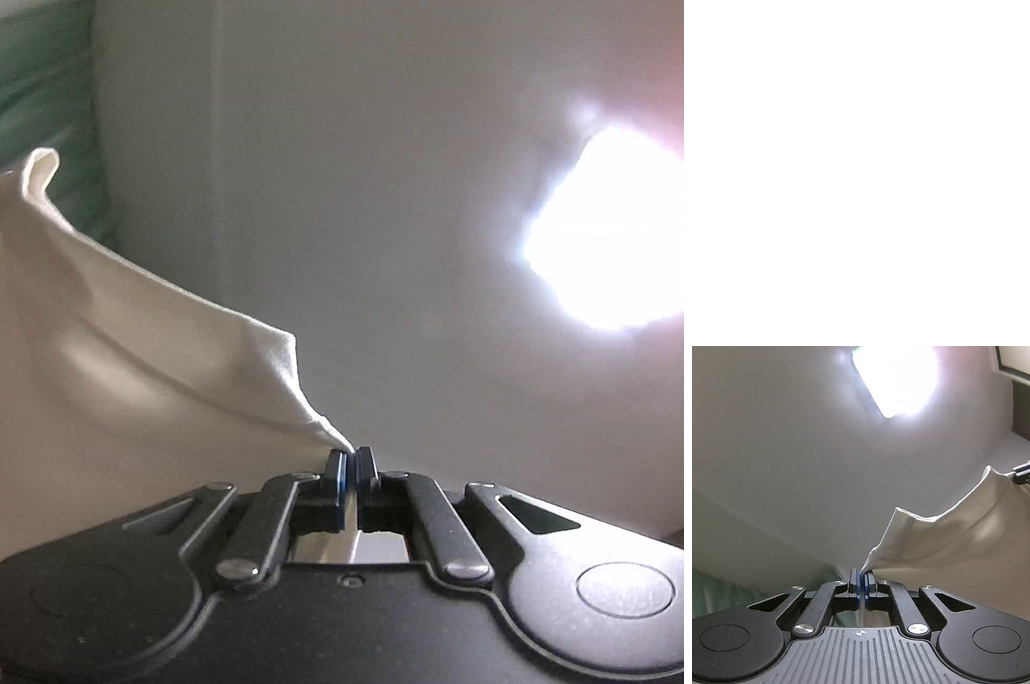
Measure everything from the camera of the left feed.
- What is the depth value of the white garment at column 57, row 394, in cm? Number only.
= 13.0
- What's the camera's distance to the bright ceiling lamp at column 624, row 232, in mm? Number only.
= 774
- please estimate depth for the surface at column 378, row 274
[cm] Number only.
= 138.6
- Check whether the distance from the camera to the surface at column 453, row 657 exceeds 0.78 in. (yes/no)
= yes
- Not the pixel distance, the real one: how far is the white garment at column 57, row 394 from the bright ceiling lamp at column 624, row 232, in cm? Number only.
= 110.0
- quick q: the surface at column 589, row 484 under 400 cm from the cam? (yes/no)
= yes
